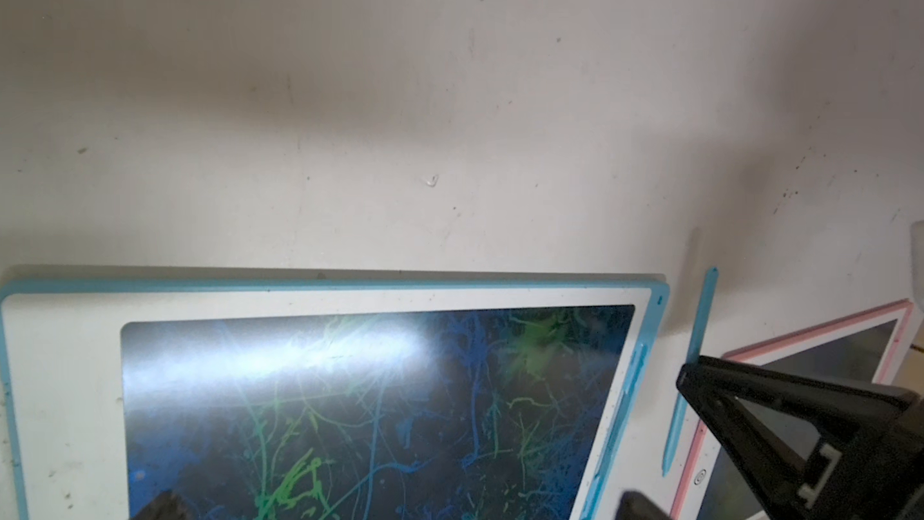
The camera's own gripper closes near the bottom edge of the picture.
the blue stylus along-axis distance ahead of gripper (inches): 7
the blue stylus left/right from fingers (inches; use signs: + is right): +7
